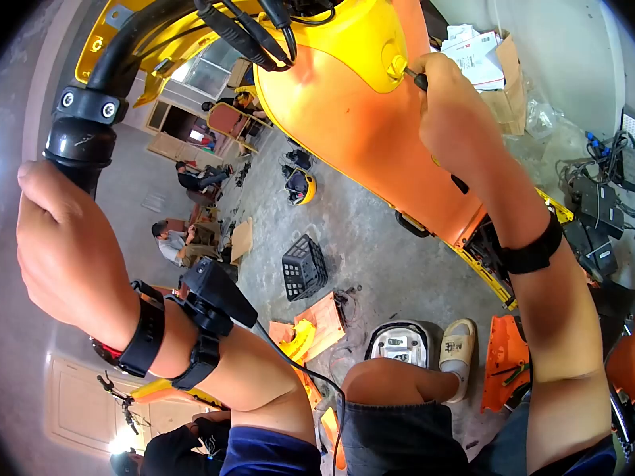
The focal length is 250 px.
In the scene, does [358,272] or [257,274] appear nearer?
[358,272]

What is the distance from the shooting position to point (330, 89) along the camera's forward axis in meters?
0.204

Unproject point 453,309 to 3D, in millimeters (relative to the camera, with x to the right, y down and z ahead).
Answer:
(465, 242, 716)

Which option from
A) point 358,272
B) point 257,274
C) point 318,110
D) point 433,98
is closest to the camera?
point 433,98

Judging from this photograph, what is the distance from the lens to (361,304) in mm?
1025

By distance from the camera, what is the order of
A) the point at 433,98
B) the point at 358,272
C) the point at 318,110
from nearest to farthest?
the point at 433,98, the point at 318,110, the point at 358,272

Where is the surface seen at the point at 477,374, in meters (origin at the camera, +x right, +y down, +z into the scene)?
(0.505, 0.429, 0.560)

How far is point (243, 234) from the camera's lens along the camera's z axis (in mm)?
2216

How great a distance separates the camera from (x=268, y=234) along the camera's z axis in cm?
188.2

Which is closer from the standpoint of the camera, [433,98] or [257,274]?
[433,98]

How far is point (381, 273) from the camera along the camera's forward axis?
39.95 inches

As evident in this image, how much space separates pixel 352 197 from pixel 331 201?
18.2cm

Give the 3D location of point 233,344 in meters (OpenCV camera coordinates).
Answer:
(-0.073, 0.091, 0.187)

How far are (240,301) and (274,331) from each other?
1.246 meters

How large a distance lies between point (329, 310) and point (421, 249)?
1.638ft

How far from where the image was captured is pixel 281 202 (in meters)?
1.923

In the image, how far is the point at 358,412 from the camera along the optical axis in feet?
1.010

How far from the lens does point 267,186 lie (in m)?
2.264

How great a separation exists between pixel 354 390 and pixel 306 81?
0.422 metres

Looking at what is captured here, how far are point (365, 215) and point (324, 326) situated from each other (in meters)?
0.573

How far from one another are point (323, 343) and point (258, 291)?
810mm

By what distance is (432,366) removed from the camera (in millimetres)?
638
